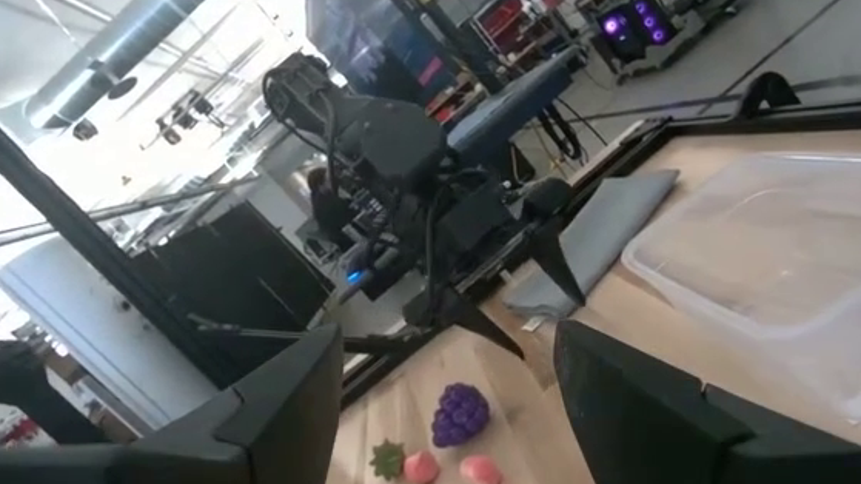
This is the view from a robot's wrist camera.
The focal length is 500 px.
Can you estimate how wide the produce seen at (459, 421) actually is?
A) 0.102 metres
B) 0.051 metres
Answer: B) 0.051 metres
Camera-to-produce seen at (459, 421) range?
A) 3.970 metres
B) 0.953 metres
C) 0.467 metres
D) 1.945 metres
Answer: C) 0.467 metres
